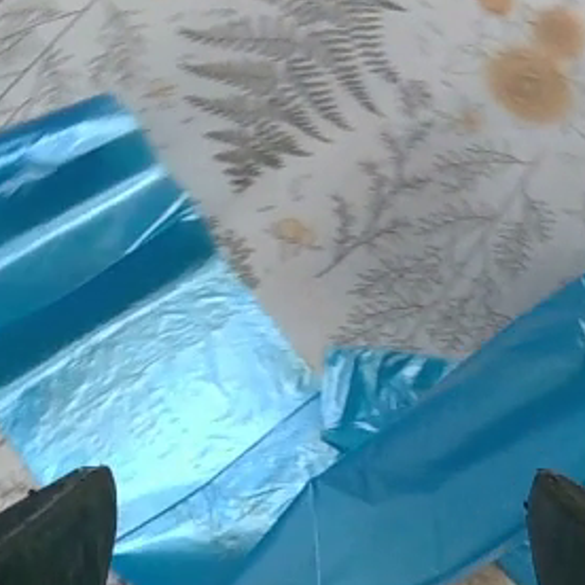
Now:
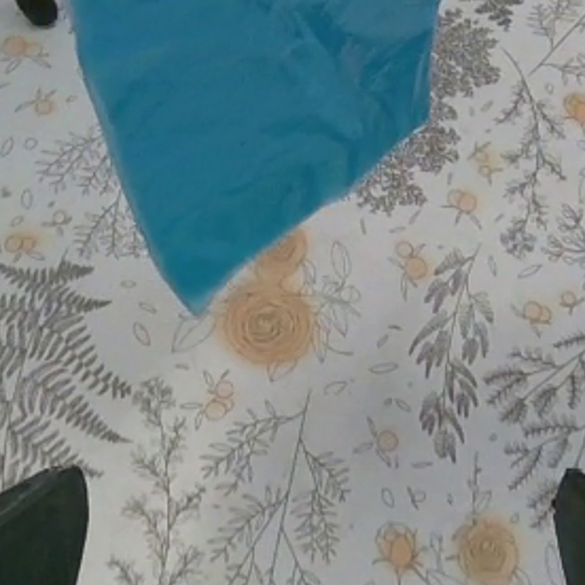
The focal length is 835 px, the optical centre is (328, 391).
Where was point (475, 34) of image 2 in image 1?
out of view
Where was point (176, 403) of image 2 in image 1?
[432, 108]
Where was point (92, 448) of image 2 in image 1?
[350, 107]
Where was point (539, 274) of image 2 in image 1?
out of view
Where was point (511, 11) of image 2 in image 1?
out of view
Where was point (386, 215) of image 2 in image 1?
out of view
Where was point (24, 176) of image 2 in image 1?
out of view
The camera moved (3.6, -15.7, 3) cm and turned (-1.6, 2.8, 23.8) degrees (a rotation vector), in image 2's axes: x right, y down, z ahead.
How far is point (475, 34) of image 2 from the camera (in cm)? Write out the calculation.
Match in image 1: out of view, so can't triangulate
Depth ~ 45.9 cm
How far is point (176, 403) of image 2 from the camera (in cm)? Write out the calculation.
Match in image 1: (432, 108)
Lens distortion: small
Without the rotation = (432, 108) rotated by (1.6, -2.8, -23.8) degrees = (264, 73)
Parallax in y = 73 - 403 = -330 px
Pixels from centre = 73 - 391 = -318 px
Depth = (focal length * move down - pixels from centre * move ahead) / parallax = (835 * (-15.7) - (-318) * 3) / (-330) = (-13109.5 - (-954)) / (-330) = -12155.5 / (-330) = 36.8 cm
